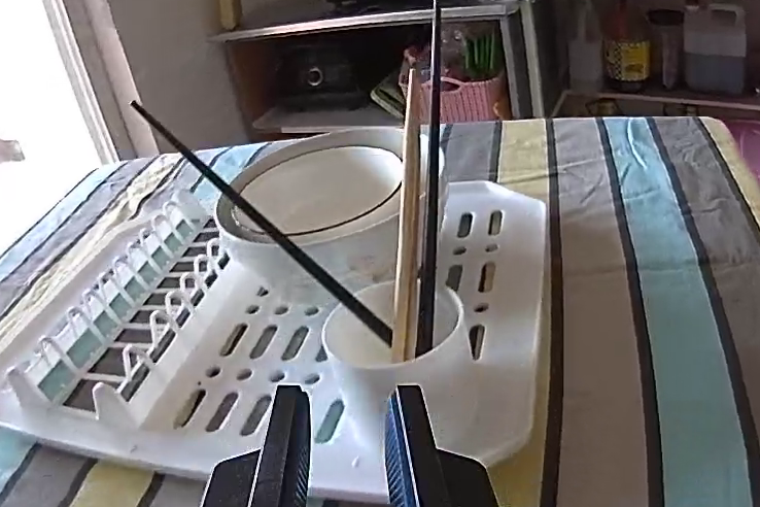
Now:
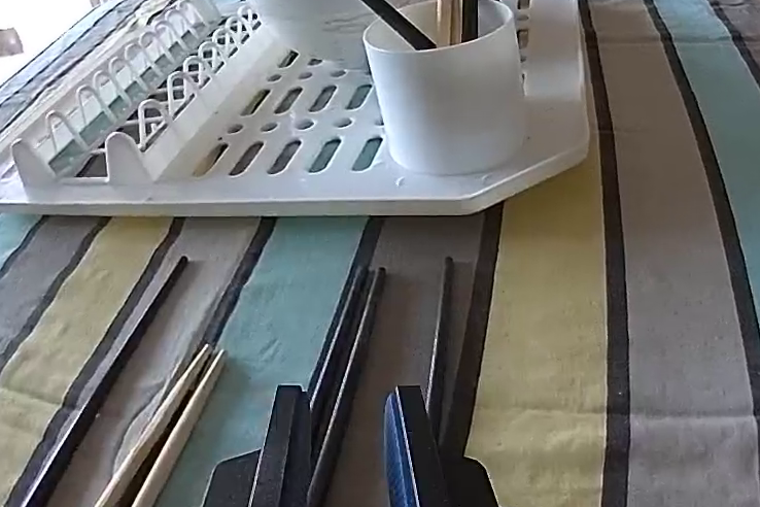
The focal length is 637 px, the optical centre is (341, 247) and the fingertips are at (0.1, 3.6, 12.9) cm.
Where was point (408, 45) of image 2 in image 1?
[367, 339]
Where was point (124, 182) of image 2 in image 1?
[110, 424]
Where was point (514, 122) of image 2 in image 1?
[464, 407]
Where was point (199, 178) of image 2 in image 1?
[179, 431]
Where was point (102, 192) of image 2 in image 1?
[91, 431]
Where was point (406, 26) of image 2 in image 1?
[366, 313]
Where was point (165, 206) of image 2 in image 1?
[147, 463]
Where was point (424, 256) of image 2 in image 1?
out of view
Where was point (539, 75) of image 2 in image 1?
[497, 332]
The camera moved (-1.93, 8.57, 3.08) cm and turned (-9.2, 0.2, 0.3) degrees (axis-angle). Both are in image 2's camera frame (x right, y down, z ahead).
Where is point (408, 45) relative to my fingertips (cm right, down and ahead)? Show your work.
Match in image 1: (367, 339)
Lens distortion: small
Corrected for the turn = (367, 339) rotated by (9.2, -0.2, -0.3) degrees = (365, 236)
Shift in y = 236 - 45 = 191 px
Pixels from centre = 236 - 247 = -11 px
Depth = (focal length × move down - pixels from centre × move ahead) / shift = (637 × 8.57 - (-11) × 3.08) / 191 = (5459.09 - (-33.88)) / 191 = 5492.97 / 191 = 28.8 cm
Right of the camera ≈ 3.1 cm
Down from the camera ≈ -9.5 cm
Offset = (right, down, depth) - fingertips = (3.1, -9.5, 28.8) - (0.1, 3.6, 12.9) = (3.0, -13.1, 15.9) cm
Between the fingers? no
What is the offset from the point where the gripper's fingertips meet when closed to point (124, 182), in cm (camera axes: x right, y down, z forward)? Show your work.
Match in image 1: (110, 424)
Lens distortion: too large to triangulate
Depth ≈ 33.8 cm
Right of the camera ≈ -12.1 cm
Down from the camera ≈ -3.6 cm
Offset = (right, down, depth) - fingertips = (-12.1, -3.6, 33.8) - (0.1, 3.6, 12.9) = (-12.2, -7.2, 20.9) cm
Between the fingers? no
